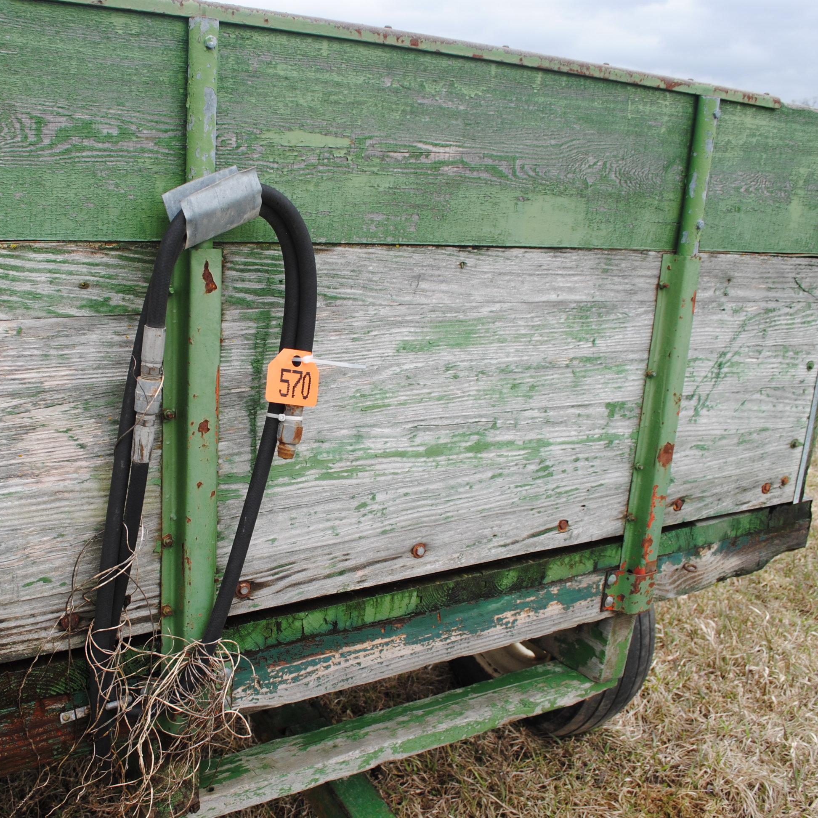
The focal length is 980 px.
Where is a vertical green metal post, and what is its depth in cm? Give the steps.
Location: (195, 373)
Edges: (185, 636), (205, 17)
Size in pixels = √((205 - 185)² + (636 - 17)²) = 619 px
True size ≈ 70.4 cm
Depth = focal length × true size / size in pixels = 980 × 70.4 / 619 = 111.5 cm
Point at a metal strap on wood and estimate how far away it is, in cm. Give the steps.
Location: (665, 378)
Edges: (625, 612), (709, 100)
Size in pixels = √((709 - 625)² + (612 - 100)²) = 519 px
True size ≈ 78.6 cm
Depth = focal length × true size / size in pixels = 980 × 78.6 / 519 = 148.4 cm
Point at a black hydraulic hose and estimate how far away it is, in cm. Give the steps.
Location: (136, 473)
Edges: (98, 751), (283, 195)
Size in pixels = √((283 - 98)² + (751 - 195)²) = 586 px
True size ≈ 65.2 cm
Depth = focal length × true size / size in pixels = 980 × 65.2 / 586 = 109.0 cm
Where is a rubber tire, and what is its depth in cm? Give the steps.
Location: (597, 701)
Edges: (461, 684), (649, 672)
Size in pixels = √((649 - 461)² + (684 - 672)²) = 188 px
True size ≈ 35.8 cm
Depth = focal length × true size / size in pixels = 980 × 35.8 / 188 = 186.6 cm
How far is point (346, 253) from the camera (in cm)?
120.5
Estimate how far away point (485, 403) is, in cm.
135.4
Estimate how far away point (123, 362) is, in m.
1.101
